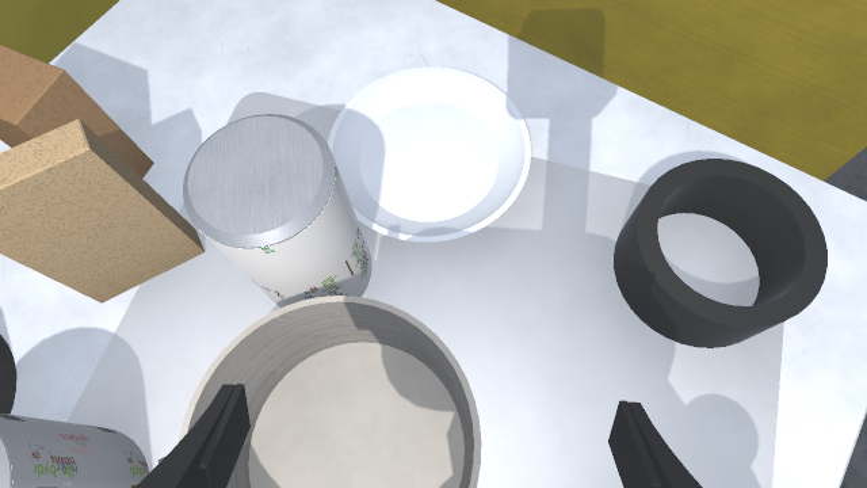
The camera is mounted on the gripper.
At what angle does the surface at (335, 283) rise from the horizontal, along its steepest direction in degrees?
90°.
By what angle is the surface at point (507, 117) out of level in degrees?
41°.
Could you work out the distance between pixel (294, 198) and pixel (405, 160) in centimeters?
15.2 centimeters.
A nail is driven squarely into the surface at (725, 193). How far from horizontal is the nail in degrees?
0°.
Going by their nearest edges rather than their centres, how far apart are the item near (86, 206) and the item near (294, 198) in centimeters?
4.4 centimeters.
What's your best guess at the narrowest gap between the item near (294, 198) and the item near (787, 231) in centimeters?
14.9 centimeters.
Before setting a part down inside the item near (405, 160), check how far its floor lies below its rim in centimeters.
1.3 centimeters.
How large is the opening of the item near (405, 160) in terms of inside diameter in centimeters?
12.5 centimeters.
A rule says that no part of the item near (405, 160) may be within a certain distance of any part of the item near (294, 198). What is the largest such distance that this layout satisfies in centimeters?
0.4 centimeters.
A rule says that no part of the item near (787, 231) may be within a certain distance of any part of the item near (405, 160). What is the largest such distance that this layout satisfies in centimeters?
6.6 centimeters.
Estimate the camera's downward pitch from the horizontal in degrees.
67°.
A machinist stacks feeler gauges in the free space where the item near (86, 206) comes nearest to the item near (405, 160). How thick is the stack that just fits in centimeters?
9.1 centimeters.
